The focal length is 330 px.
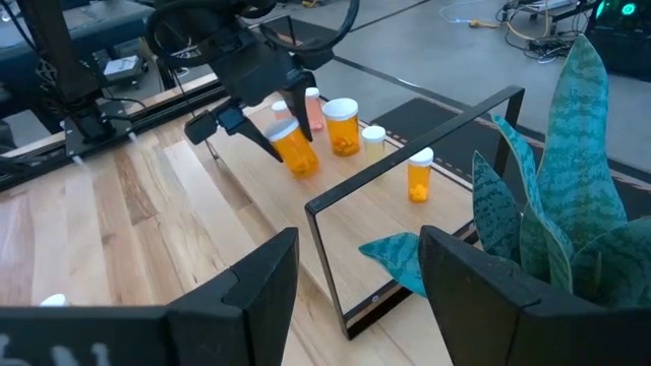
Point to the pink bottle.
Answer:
(310,109)

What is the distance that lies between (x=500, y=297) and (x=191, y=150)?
24.63 inches

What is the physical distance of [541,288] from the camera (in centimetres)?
6.5

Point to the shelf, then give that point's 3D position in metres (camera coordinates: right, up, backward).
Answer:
[392,218], at (0.067, -0.036, -0.357)

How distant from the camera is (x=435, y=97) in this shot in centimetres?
230.9

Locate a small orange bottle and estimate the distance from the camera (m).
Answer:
(419, 176), 0.350 m

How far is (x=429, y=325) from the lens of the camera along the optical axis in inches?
12.23

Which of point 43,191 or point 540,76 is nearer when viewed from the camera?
point 43,191

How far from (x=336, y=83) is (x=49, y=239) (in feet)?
8.057

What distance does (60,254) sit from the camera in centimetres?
45.9

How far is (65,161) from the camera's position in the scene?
2.097 feet

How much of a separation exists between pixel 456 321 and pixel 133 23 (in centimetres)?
122.9

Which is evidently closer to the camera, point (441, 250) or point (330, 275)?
point (441, 250)

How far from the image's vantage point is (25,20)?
48.4cm

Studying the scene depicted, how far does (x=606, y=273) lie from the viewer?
186 millimetres

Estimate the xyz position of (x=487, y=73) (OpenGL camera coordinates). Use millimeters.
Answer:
(1181, 830, -2455)

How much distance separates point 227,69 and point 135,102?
1.976ft

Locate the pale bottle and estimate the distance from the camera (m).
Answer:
(373, 140), 0.381 m

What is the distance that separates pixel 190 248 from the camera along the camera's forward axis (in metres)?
0.430

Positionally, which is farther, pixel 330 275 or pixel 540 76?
pixel 540 76

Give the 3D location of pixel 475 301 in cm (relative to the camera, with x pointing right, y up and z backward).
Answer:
(3.2, -2.5, -7.1)
